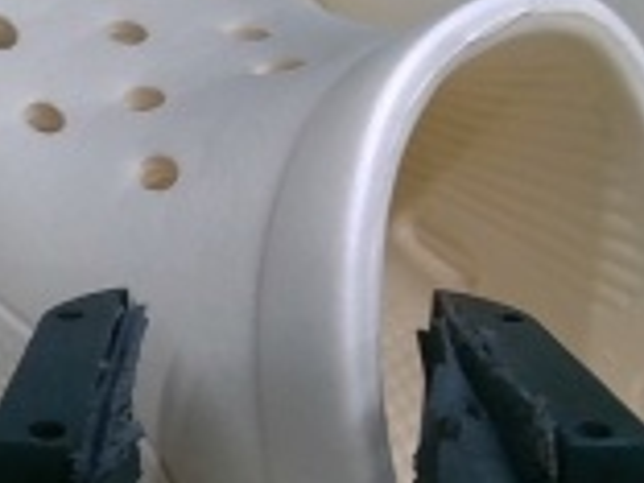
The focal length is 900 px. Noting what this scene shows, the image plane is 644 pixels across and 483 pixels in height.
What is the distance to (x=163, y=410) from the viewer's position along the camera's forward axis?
0.099 meters

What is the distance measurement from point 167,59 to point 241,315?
2.20 inches

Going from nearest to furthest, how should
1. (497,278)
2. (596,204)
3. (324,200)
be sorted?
(324,200) → (596,204) → (497,278)

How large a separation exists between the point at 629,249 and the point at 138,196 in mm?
76

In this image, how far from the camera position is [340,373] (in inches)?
3.68

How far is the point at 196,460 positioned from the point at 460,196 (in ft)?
0.270

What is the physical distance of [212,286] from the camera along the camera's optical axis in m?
0.110

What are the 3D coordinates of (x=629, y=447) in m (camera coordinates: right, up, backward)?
(0.024, -0.017, -0.074)

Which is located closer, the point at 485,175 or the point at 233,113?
the point at 233,113

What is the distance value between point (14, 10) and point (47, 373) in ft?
0.311

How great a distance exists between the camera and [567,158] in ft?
0.483

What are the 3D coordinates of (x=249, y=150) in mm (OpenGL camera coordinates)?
(-10, 12, -118)

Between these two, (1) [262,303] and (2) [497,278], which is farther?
(2) [497,278]

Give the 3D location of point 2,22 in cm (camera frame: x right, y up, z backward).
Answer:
(-5.6, 3.8, -15.4)

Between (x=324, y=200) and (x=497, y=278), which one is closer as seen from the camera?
(x=324, y=200)

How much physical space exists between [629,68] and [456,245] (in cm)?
5.8

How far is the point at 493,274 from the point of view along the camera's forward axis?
173mm

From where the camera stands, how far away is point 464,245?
180 mm

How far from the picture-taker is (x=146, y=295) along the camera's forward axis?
4.23 inches

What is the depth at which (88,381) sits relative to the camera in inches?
3.14

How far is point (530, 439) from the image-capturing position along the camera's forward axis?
7.9 centimetres

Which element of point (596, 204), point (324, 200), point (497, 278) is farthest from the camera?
point (497, 278)
